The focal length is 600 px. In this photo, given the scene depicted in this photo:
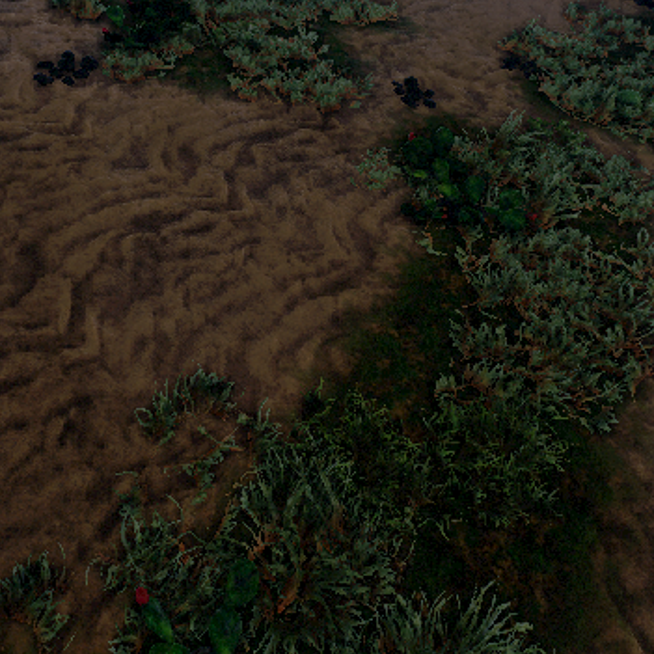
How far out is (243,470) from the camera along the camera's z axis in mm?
2658

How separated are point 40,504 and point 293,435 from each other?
3.43 feet

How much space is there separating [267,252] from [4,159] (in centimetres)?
189

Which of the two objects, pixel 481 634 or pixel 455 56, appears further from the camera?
pixel 455 56

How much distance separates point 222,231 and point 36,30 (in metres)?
3.25

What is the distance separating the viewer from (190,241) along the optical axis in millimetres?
3517

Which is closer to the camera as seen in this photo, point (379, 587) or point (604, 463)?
point (379, 587)

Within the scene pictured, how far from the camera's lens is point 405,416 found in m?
2.99

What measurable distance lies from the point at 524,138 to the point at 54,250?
3.55m

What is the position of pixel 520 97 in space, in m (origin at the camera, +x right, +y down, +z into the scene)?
(1.96, -2.33, 5.77)

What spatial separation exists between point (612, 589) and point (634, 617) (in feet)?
0.36

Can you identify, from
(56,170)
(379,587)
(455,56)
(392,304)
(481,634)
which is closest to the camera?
(481,634)

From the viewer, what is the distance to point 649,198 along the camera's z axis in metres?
4.64

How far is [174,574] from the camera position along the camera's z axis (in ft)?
7.77

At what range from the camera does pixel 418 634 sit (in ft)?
7.19

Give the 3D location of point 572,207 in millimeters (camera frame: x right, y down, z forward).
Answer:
(1825, -908, 4404)

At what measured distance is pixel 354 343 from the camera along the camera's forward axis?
3221 millimetres

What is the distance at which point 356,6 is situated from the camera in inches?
263

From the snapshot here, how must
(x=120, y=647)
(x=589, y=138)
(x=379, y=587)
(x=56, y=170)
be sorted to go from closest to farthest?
1. (x=120, y=647)
2. (x=379, y=587)
3. (x=56, y=170)
4. (x=589, y=138)

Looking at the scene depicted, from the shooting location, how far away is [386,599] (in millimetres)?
2443

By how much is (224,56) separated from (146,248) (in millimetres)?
2863

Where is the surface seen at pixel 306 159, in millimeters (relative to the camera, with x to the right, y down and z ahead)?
(-159, -1283, 4365)

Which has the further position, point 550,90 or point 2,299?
point 550,90
